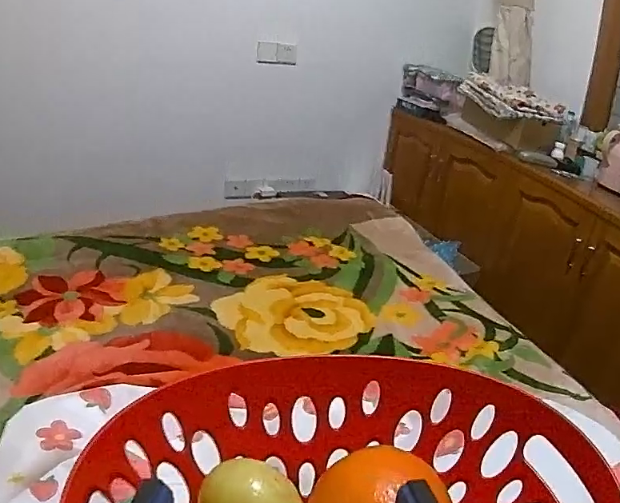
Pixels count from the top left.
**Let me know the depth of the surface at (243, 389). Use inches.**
The camera is 10.0 inches from the surface at (243, 389).

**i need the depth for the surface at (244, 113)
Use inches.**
Somewhere near 78.3 inches.

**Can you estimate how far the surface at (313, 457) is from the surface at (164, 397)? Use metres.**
Estimated: 0.097 metres.

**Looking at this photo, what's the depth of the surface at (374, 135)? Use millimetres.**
Its depth is about 2284 millimetres.

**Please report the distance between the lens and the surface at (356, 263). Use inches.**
Maybe 47.6 inches.

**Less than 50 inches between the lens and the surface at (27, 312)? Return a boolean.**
True

